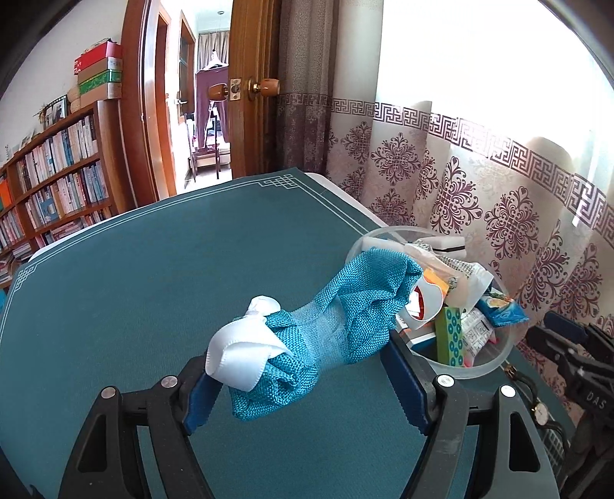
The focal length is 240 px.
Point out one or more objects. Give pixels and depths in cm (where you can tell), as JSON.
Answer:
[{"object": "bookshelf", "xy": [58, 180]}, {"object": "green table mat", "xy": [154, 268], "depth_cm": 27.0}, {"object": "translucent plastic bowl", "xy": [495, 361], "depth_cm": 16.0}, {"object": "wooden door", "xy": [253, 96], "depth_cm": 47.7}, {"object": "crumpled teal woven cloth bag", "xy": [338, 319], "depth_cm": 9.6}, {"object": "white ribbon", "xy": [246, 349], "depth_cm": 6.9}]

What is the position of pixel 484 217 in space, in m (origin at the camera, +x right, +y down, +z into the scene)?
(0.299, -0.089, 0.316)

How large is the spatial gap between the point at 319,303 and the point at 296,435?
125mm

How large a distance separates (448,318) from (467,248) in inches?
9.97

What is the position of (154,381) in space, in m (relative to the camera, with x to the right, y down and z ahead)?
(-0.142, 0.103, 0.166)

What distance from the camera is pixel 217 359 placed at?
68 mm

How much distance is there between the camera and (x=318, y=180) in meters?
0.510

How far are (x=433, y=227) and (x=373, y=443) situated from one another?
0.368 meters

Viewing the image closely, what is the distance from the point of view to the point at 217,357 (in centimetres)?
6.9

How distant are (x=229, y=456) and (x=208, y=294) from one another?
0.172m

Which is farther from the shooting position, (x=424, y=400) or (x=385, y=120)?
(x=385, y=120)

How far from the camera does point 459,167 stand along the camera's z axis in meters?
0.294

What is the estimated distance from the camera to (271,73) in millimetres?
645

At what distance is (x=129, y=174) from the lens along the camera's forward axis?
94.2 cm

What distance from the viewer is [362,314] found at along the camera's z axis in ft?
0.311

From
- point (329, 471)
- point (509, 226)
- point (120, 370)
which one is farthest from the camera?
point (509, 226)

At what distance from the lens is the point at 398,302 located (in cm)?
9.7

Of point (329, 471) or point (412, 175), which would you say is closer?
point (329, 471)
